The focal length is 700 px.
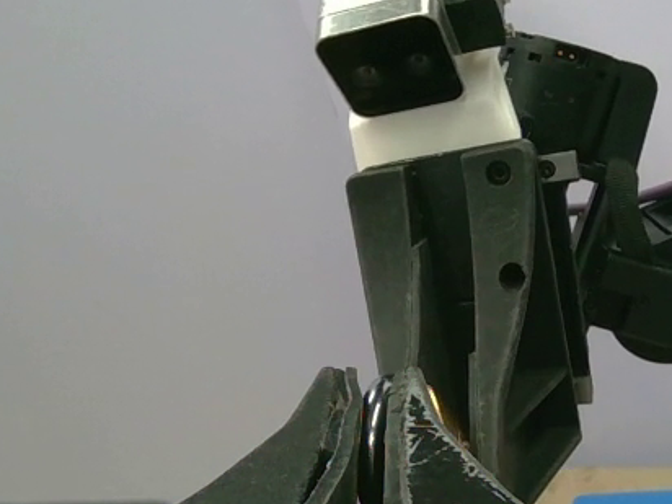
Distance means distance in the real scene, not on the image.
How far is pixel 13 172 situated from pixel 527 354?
48.2cm

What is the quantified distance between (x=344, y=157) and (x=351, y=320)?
21.1 centimetres

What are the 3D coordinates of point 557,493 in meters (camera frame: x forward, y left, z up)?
(0.833, -0.273, -0.298)

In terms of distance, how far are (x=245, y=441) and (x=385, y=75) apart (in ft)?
1.807

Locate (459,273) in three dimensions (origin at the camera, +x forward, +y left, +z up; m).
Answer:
(0.227, -0.041, -0.007)

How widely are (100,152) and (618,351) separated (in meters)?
0.605

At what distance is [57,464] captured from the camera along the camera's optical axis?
56.2 cm

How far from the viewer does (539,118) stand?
0.919 feet

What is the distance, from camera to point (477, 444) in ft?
0.599

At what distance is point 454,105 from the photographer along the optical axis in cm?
23.4

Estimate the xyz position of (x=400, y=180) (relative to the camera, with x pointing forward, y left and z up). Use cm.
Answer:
(22.2, -2.1, 2.3)

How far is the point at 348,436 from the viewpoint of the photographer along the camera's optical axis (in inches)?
3.96

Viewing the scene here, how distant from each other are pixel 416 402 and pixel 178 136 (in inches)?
24.58

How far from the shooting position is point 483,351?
0.193 m

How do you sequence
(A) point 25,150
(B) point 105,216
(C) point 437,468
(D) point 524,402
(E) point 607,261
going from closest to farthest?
(C) point 437,468 < (D) point 524,402 < (E) point 607,261 < (A) point 25,150 < (B) point 105,216

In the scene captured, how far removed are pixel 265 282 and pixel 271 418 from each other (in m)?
0.143

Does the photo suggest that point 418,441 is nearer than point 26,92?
Yes

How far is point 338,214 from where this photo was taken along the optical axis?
0.883 metres

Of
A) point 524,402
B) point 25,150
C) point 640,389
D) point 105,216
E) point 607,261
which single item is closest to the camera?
point 524,402

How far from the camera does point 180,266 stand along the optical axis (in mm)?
683

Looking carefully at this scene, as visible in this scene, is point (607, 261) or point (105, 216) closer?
point (607, 261)

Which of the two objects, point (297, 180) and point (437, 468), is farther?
point (297, 180)

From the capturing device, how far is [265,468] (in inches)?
3.54
